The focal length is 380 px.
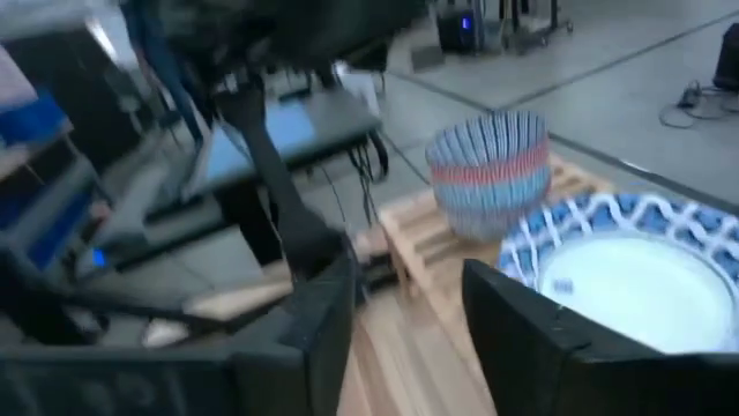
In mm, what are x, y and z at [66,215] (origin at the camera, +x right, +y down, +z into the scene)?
(-1807, 33, 2186)

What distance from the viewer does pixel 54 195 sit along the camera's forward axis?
2175 mm

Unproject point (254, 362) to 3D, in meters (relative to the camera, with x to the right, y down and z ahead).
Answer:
(-0.013, 0.017, 0.041)

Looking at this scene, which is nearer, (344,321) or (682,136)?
(344,321)

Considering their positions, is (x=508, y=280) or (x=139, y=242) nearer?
(x=508, y=280)

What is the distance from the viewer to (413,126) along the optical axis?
9.921ft

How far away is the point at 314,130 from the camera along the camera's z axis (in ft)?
3.02

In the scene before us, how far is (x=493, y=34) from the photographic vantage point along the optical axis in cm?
414.6

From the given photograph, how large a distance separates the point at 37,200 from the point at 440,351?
2532 mm

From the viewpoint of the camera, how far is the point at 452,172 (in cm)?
34.8

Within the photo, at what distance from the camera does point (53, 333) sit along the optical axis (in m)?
0.50

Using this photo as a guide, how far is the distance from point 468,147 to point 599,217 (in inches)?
5.80

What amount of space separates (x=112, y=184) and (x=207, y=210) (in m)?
2.34

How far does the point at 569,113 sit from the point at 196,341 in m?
2.67

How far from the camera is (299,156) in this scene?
33.39 inches

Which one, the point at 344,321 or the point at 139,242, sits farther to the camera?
the point at 139,242

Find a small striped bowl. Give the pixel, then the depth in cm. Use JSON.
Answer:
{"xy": [489, 162], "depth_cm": 32.7}

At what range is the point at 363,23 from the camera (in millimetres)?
222
